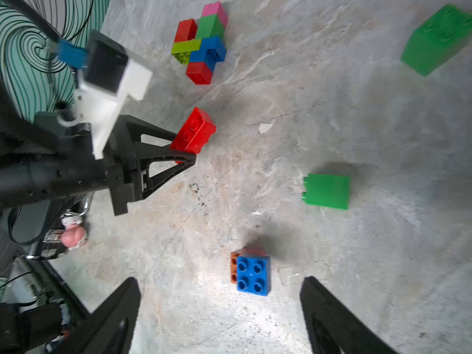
### If the image were rotated 180 degrees in its own plane, which side of the blue brick at (252,269) would the green brick at (327,187) be on, right or left?
Left.

### With y pointing up, when moving the mouse from the green brick at (327,187) to the blue brick at (252,269), is the vertical offset positive or negative?
Negative.

### A graduated filter darkens the photo progressively toward its top edge. Which of the blue brick at (252,269) or the green brick at (327,187) gets darkened more?
The green brick.

### To put the blue brick at (252,269) on the opposite side of the green brick at (327,187) in the camera's view, should it be moved left or right?
Right.

